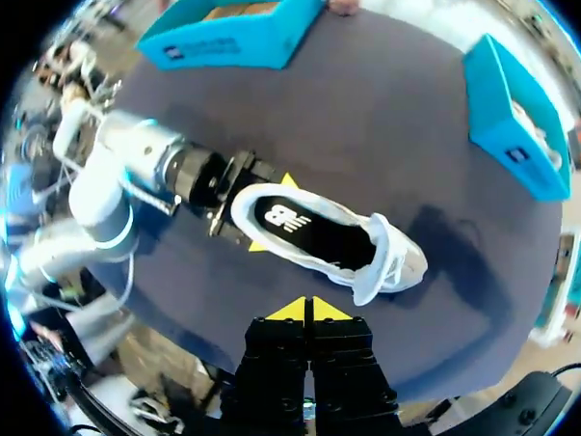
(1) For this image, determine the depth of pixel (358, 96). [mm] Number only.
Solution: 307
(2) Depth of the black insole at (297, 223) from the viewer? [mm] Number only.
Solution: 282
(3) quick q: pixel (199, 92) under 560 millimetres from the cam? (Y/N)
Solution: Y
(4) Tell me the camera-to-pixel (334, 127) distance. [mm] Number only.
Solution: 313
